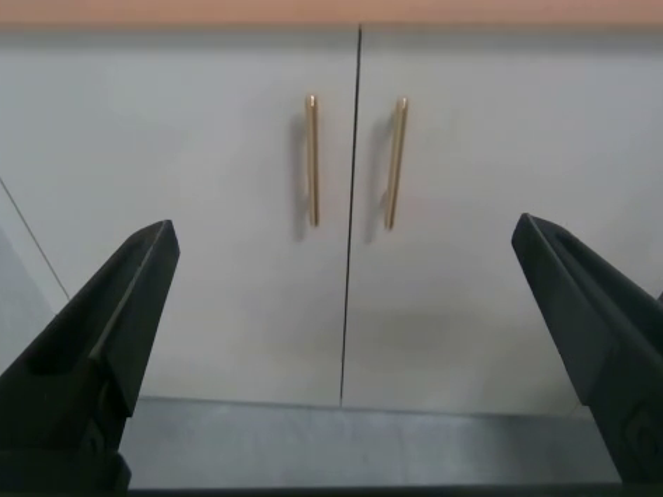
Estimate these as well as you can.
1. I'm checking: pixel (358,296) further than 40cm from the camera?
yes
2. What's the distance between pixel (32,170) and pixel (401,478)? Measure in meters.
0.771m
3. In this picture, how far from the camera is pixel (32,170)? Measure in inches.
19.1in
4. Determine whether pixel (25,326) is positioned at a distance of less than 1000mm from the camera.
yes
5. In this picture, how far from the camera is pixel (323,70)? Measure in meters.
0.405m
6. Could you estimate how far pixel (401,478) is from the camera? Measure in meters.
0.829m
